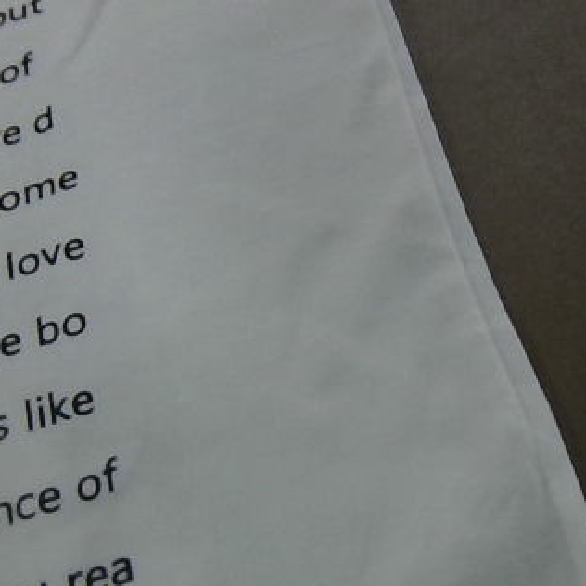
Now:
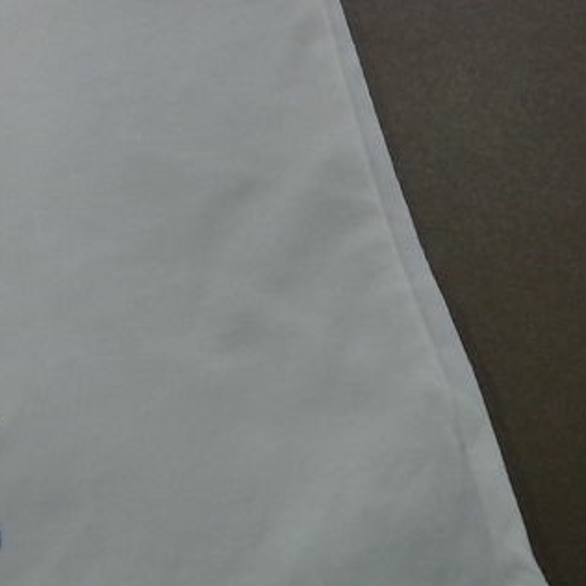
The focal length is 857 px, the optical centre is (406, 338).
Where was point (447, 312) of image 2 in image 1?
[524, 351]
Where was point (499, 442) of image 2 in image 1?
[577, 474]
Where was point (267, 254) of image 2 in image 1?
[353, 300]
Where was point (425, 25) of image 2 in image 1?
[489, 62]
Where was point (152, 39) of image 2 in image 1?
[230, 89]
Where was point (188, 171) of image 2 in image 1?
[273, 220]
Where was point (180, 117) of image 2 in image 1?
[263, 167]
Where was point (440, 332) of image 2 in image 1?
[518, 371]
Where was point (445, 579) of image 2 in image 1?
out of view
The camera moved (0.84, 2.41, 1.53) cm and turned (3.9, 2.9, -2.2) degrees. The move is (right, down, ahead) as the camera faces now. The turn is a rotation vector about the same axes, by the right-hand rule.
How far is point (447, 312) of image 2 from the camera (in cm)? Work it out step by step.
Same point in image 1: (524, 351)
Lens distortion: small
Without the rotation = (524, 351) rotated by (-3.9, -2.9, 2.2) degrees = (479, 413)
Disparity in y = 413 - 312 = 101 px
Pixels from centre = 413 - 338 = 75 px
Depth = (focal length · move down - pixels from centre · move ahead) / disparity = (857 · 2.41 - 75 · 1.53) / 101 = (2065.37 - 114.75) / 101 = 1950.62 / 101 = 19.3 cm
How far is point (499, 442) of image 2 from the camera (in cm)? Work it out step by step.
Same point in image 1: (577, 474)
Lens distortion: small
Without the rotation = (577, 474) rotated by (-3.9, -2.9, 2.2) degrees = (528, 539)
Disparity in y = 539 - 442 = 97 px
Pixels from centre = 539 - 338 = 201 px
Depth = (focal length · move down - pixels from centre · move ahead) / disparity = (857 · 2.41 - 201 · 1.53) / 97 = (2065.37 - 307.53) / 97 = 1757.84 / 97 = 18.1 cm
